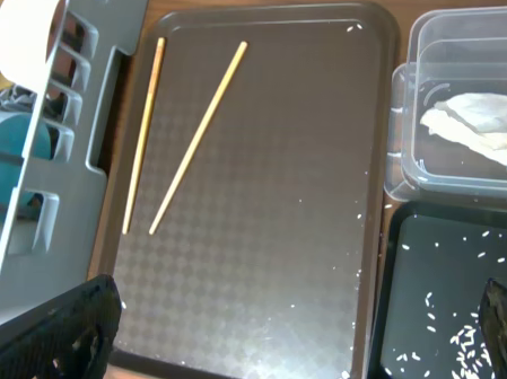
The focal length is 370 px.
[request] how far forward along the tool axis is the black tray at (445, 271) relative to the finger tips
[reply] 19.3 cm
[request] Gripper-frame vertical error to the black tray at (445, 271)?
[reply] down 14.4 cm
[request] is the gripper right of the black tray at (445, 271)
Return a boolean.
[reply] false
